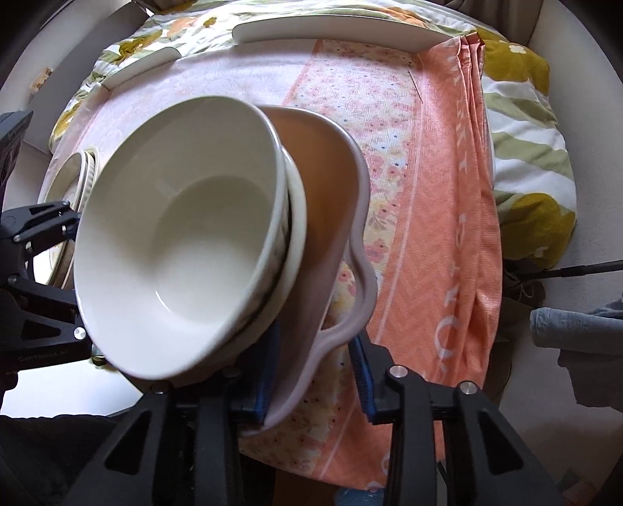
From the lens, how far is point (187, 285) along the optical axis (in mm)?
110

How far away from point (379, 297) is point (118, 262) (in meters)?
0.146

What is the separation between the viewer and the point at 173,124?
8.4 centimetres

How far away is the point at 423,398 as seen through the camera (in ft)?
0.199

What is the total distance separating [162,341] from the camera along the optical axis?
87 millimetres

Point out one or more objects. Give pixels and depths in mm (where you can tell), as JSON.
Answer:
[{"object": "bowls", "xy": [179, 241], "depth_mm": 115}, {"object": "orange patterned cloth", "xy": [440, 195], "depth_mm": 135}, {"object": "plates", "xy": [74, 183]}]

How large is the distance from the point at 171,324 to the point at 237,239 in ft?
0.179

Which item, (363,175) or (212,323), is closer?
(363,175)

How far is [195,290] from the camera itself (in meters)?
0.109

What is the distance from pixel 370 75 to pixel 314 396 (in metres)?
0.255

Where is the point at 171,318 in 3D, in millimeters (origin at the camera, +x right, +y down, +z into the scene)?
(-71, 27, 104)

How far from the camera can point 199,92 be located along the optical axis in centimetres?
18.8

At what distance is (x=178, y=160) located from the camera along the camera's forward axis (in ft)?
0.338

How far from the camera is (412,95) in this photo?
0.496 ft

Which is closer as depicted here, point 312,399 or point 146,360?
point 146,360

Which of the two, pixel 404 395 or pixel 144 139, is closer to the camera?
pixel 404 395

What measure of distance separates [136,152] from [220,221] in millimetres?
61

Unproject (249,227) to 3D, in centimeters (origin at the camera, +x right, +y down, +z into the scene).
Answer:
(-3.0, -1.8, 11.0)
